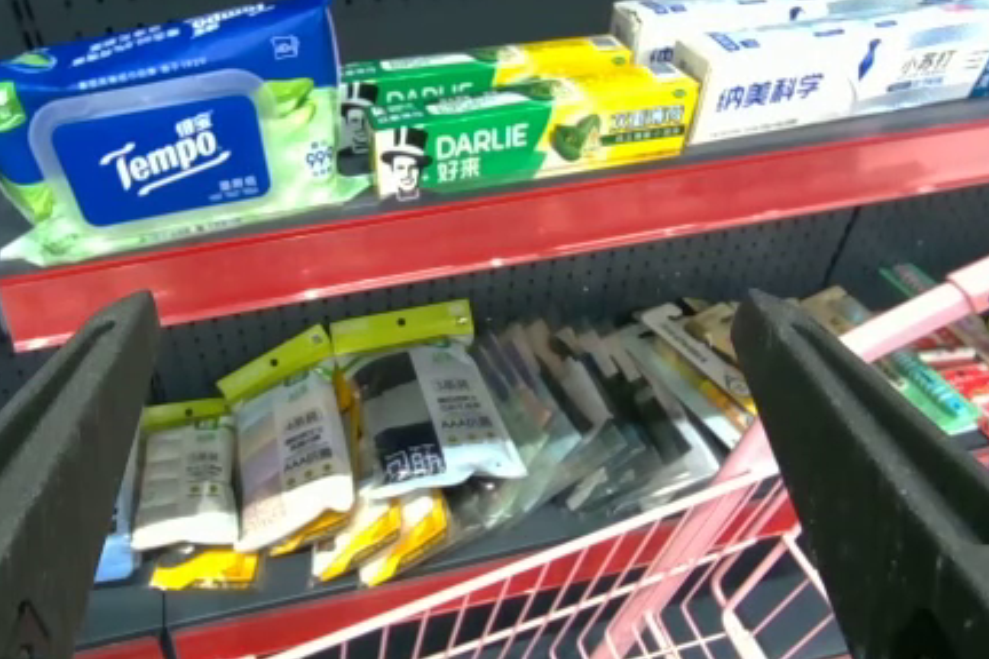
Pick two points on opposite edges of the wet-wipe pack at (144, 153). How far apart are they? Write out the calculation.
Real size ≈ 10.3 cm
Edges: (121, 35), (162, 241)
Apparent size = √((162 - 121)² + (241 - 35)²) = 210 px
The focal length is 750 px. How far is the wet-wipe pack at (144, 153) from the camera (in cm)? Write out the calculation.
Distance from the camera = focal length · real size / apparent size = 750 · 10.3 / 210 = 36.8 cm
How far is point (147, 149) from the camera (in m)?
0.373
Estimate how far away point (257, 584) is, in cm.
74.2
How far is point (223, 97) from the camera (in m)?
0.374
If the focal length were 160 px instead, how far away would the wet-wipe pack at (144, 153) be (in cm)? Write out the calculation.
Distance from the camera = focal length · real size / apparent size = 160 · 10.3 / 210 = 7.8 cm
